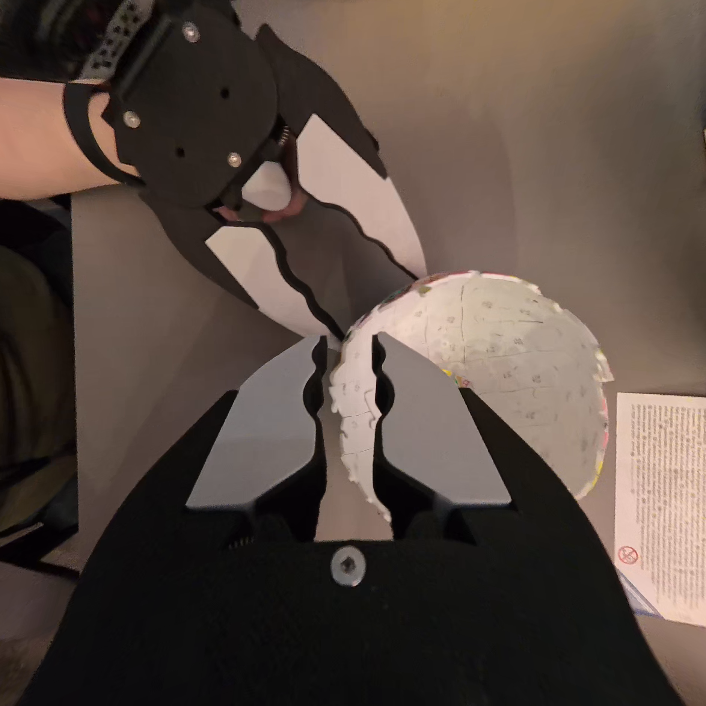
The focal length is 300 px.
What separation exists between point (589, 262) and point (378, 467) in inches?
9.47

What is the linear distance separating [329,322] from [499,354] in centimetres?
10.4

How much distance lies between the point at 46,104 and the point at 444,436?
0.308 meters

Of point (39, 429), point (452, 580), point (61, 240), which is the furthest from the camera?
point (61, 240)

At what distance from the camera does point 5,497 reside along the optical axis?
29.2cm

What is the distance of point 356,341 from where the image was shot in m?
0.150

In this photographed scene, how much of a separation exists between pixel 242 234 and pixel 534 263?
0.203m

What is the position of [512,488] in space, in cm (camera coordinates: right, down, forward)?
(3.5, 3.0, 6.6)

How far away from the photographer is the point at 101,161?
0.635ft

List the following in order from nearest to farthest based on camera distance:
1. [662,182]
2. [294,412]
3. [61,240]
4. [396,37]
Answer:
[294,412], [662,182], [396,37], [61,240]

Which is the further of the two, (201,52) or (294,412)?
(201,52)

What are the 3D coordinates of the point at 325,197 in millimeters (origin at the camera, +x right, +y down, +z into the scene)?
(-13, -74, 143)

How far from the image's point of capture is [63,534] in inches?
19.33

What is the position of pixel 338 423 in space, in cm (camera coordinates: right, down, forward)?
(-1.1, 5.4, 23.2)

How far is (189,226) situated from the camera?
0.146 meters

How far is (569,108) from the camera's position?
0.745 feet

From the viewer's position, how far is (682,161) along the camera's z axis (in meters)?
0.217

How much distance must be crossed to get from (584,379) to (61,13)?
203 mm

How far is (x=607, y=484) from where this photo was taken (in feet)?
0.691

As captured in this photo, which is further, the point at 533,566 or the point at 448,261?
the point at 448,261

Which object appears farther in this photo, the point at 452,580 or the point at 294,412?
the point at 294,412

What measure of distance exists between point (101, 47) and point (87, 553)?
12.99 inches

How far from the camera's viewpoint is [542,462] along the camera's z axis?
2.83 inches
